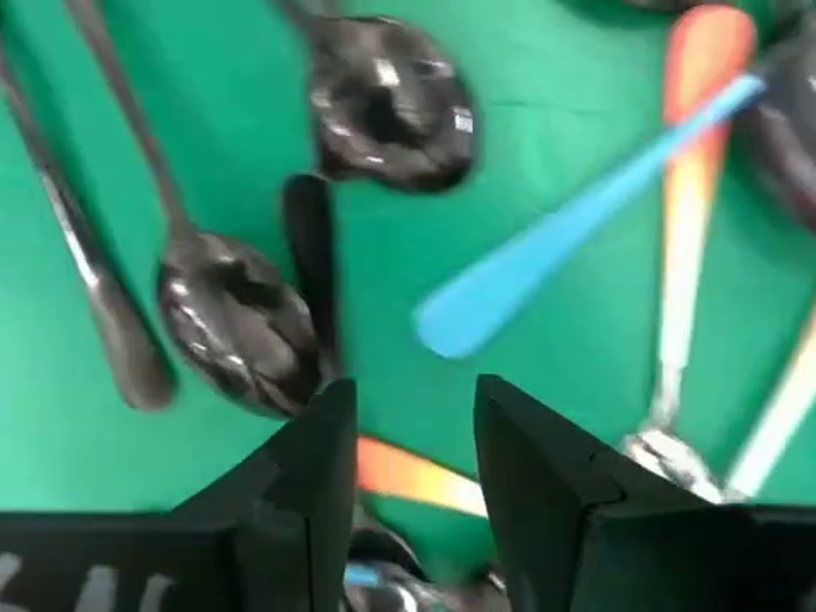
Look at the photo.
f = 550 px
From the camera's view, which side of the orange-handled spoon located at (405, 480) should you push, right or left, to slide it away from the dark spoon located at (237, 323)? left
Suppose a robot must pull the orange handle located at (692, 102), not push it, so it lines up with the image centre. Which side of the orange handle located at (692, 102) should the gripper hold, right or left? left
If someone named the wrong side of the orange handle located at (692, 102) for the orange-handled spoon located at (405, 480) from the camera's view, which side would a correction say: left or right? left
Drawing a vertical divider line midway between the dark spoon located at (237, 323) and the light blue handle located at (580, 215), which side of it is the light blue handle located at (580, 215) on, left or right? right
